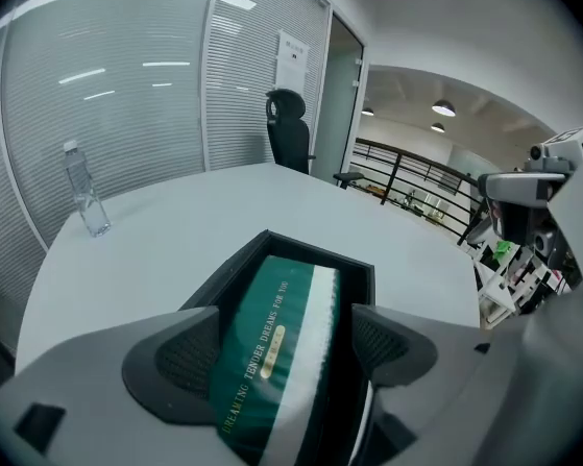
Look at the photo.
Operator: At what distance from the camera does the tissues located at (271, 294) appear? A rough figure will do. Don't use digits.
Robot: Eleven centimetres.
Operator: Does point (199, 250) appear deeper in the image than the point located at (312, 249)?
Robot: Yes.
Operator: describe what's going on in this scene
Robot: a gripper is reaching over a white table, with a green and white package sitting in a black box between its jaws. a clear bottle stands on the table to the left, and an office chair is by the far side. behind that there are glass partitions with blinds, a dark railing and some more robot-looking equipment on the right.
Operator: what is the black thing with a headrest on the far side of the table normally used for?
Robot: it's an office chair, so it's for sitting on while you work.
Operator: does point (408, 172) sit further than 300 centimetres away from the lens
Robot: No.
